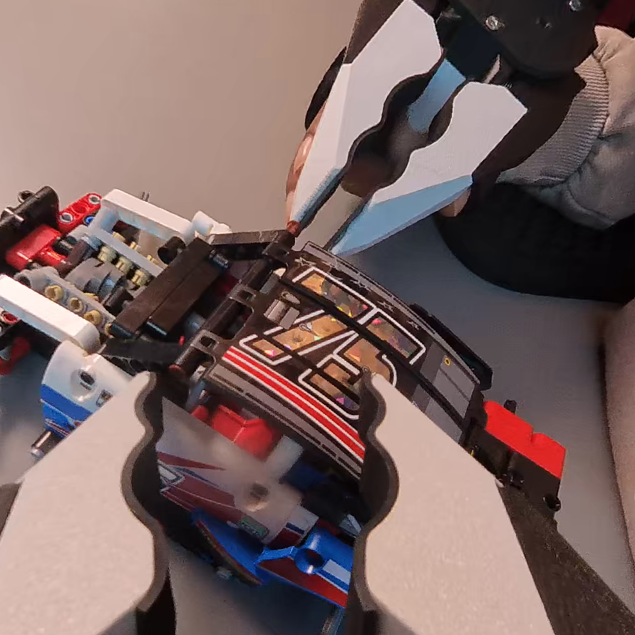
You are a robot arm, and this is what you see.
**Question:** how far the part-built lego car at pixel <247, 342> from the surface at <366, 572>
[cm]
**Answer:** 9.0 cm

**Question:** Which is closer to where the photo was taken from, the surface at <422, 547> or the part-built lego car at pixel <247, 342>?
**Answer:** The surface at <422, 547>

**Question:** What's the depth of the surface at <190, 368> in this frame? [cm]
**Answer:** 14.3 cm

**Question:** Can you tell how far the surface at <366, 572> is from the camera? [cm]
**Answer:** 7.0 cm

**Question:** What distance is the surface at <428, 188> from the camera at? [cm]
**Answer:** 20.8 cm

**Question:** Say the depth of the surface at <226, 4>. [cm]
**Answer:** 40.8 cm

